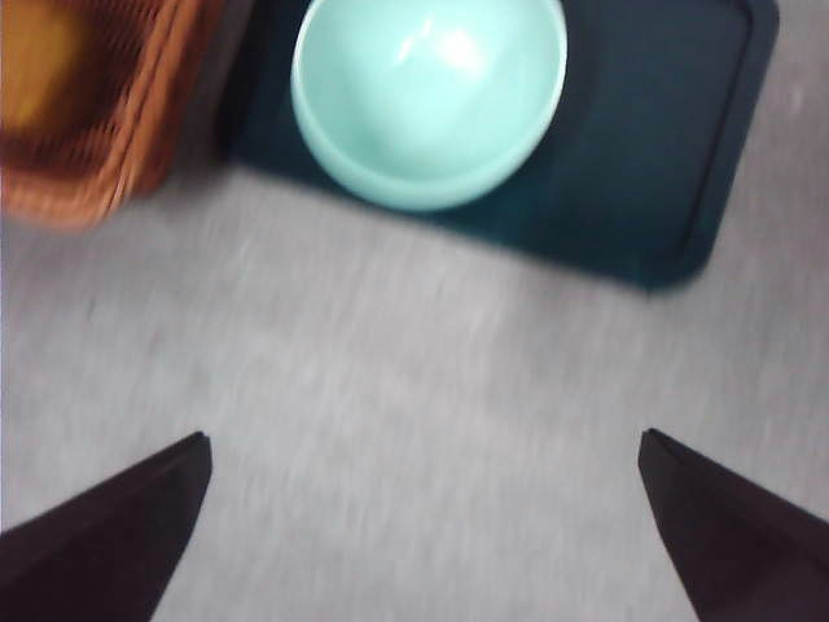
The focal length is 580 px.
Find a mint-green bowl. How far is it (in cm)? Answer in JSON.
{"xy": [430, 95], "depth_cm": 30.7}
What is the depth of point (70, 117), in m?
0.30
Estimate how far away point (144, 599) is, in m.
0.10
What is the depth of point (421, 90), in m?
0.31
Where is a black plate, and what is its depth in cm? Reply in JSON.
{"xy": [674, 170], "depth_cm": 28.9}
